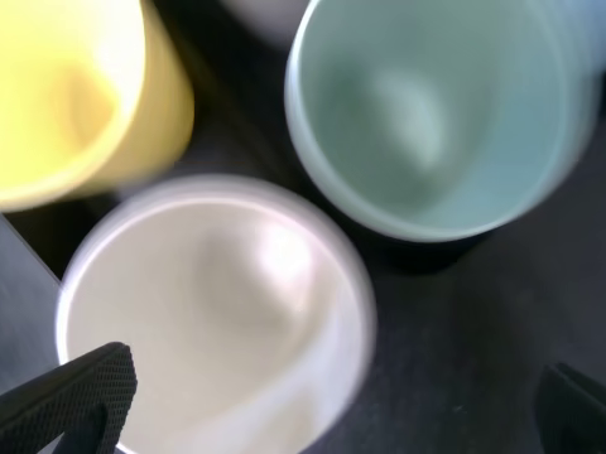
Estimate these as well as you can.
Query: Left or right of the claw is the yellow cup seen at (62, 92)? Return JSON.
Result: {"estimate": "left"}
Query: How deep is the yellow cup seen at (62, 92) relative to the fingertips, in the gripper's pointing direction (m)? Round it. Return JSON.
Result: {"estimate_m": 0.11}
